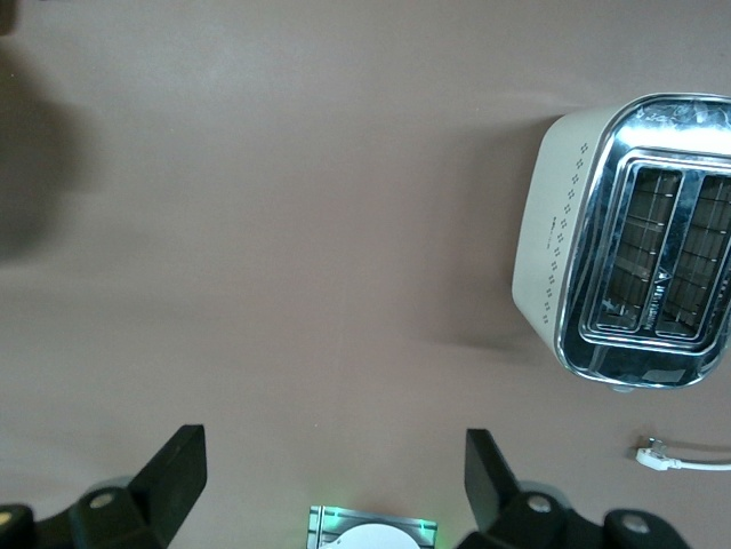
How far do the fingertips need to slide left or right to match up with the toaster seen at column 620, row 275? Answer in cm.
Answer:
24.4 right
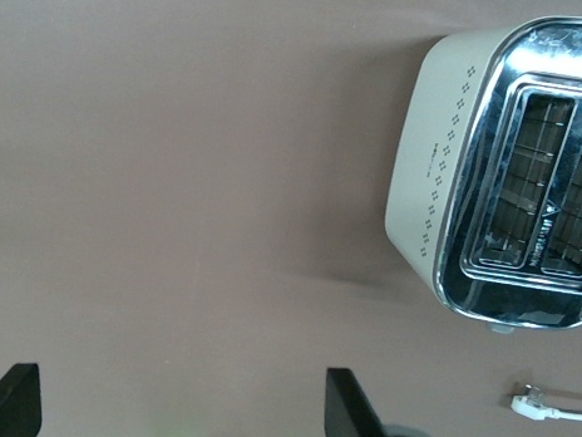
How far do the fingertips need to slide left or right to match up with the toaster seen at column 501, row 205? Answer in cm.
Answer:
25.8 right
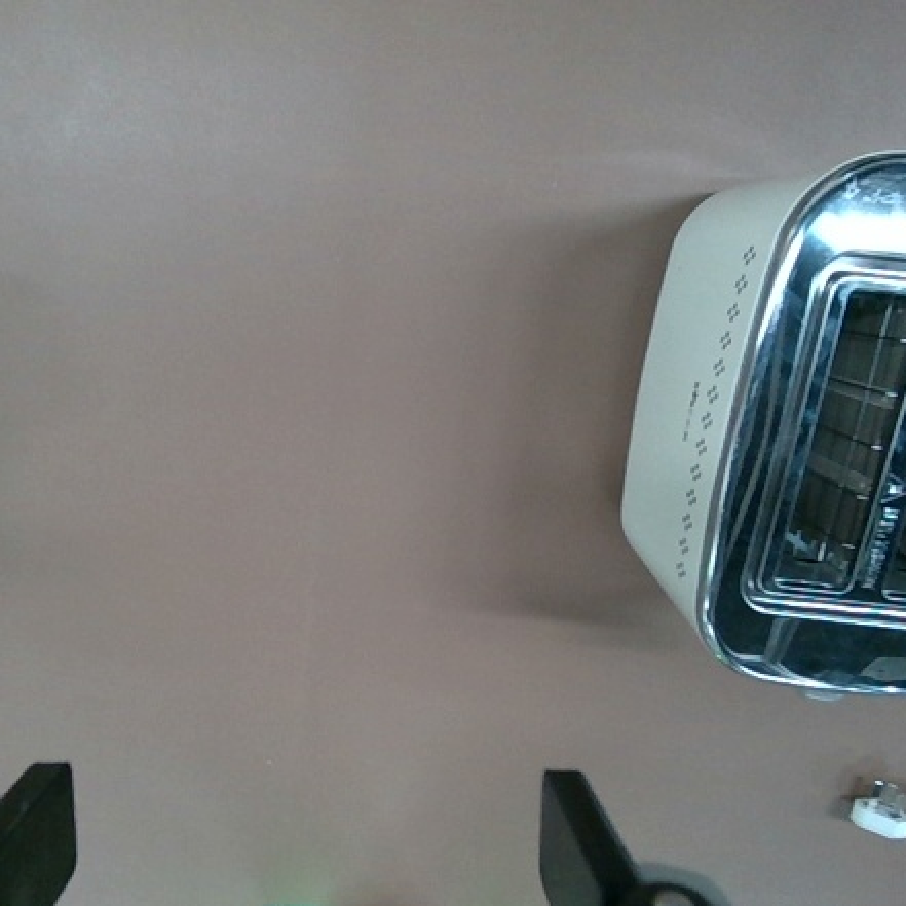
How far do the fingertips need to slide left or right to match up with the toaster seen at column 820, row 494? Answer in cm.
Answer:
23.8 right
